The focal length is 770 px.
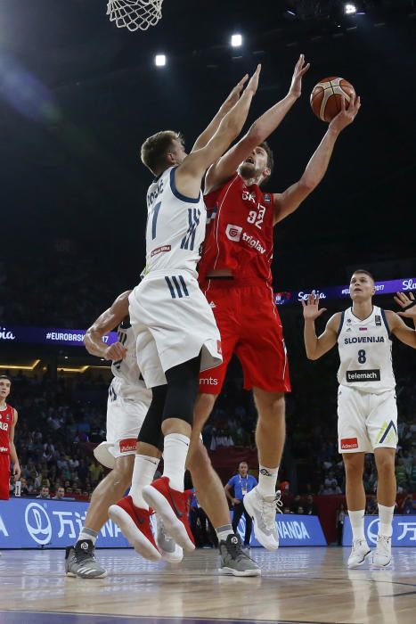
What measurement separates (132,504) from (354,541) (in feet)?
10.9

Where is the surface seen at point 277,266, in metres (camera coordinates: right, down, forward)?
(2.83, -1.87, 31.33)

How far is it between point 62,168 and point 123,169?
2.03m

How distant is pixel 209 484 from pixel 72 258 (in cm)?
2503

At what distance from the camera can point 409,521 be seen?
14273 millimetres

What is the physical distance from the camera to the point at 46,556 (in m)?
8.39

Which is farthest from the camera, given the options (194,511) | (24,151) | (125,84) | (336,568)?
(24,151)

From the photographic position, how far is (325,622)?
2.54 m

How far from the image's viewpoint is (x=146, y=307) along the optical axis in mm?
3732

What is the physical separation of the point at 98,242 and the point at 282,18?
47.0ft

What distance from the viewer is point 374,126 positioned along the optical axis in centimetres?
2230

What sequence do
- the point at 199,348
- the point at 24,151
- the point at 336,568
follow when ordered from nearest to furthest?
1. the point at 199,348
2. the point at 336,568
3. the point at 24,151

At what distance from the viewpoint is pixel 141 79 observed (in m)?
19.6

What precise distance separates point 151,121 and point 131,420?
17.5m

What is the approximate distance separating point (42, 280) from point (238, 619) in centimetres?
2540

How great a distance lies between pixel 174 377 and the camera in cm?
359

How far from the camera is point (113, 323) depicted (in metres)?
4.62

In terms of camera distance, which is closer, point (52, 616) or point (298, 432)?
point (52, 616)

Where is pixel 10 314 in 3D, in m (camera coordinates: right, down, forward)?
(-6.69, 0.08, 26.00)

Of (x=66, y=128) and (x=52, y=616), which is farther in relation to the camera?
(x=66, y=128)

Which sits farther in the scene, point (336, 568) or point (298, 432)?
point (298, 432)

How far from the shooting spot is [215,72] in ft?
63.5

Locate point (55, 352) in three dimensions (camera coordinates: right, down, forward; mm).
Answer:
(-5443, 1448, 27469)
